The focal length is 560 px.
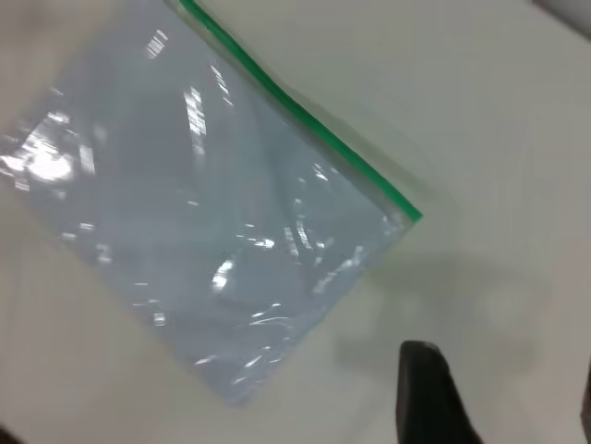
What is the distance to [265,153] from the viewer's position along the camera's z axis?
50.8cm

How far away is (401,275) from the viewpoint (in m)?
0.494

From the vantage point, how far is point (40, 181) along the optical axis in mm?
522

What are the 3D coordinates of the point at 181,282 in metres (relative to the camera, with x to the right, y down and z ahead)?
(-0.098, 0.050, 0.507)

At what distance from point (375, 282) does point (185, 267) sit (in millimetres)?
171

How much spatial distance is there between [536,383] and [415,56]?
0.301 meters

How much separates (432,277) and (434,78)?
0.577 feet

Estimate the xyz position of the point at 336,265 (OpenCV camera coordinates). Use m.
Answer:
(0.041, 0.035, 0.498)

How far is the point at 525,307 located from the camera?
1.594ft

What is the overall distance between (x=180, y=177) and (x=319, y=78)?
154 millimetres

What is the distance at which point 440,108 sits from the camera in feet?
1.639

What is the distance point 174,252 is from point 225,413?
0.150 metres

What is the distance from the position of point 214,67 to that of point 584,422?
44.3cm

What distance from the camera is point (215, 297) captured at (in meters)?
0.504

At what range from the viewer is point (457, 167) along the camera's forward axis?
0.496 m

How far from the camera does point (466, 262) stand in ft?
1.611

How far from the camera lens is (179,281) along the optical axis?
50.7 cm

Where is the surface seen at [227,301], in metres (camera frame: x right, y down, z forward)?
(-0.056, 0.067, 0.503)
